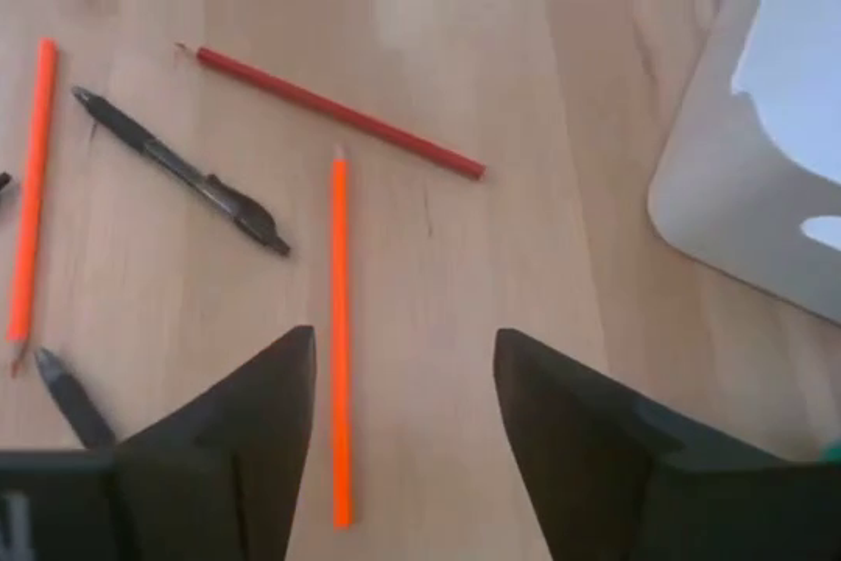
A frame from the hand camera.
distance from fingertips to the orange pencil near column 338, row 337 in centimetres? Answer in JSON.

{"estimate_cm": 11.5}

